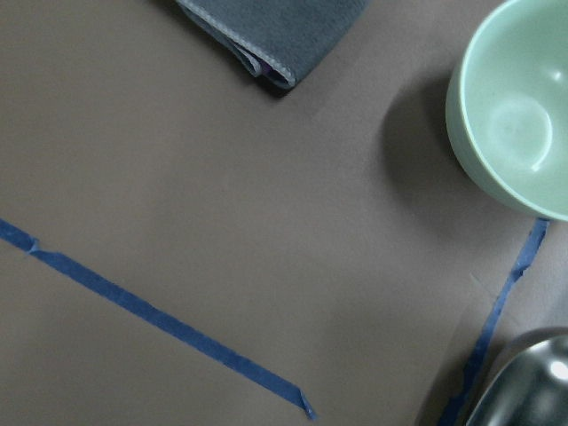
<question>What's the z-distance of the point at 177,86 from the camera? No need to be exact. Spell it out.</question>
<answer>twenty-five centimetres</answer>
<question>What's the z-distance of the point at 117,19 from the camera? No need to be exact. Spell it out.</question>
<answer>twenty-five centimetres</answer>
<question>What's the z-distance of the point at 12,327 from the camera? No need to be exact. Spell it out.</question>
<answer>twenty-four centimetres</answer>
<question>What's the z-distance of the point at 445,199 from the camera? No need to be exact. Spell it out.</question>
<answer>twenty-six centimetres</answer>
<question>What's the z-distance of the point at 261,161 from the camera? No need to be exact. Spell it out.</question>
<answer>twenty-five centimetres</answer>
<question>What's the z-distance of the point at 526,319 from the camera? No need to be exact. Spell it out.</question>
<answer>twenty-six centimetres</answer>
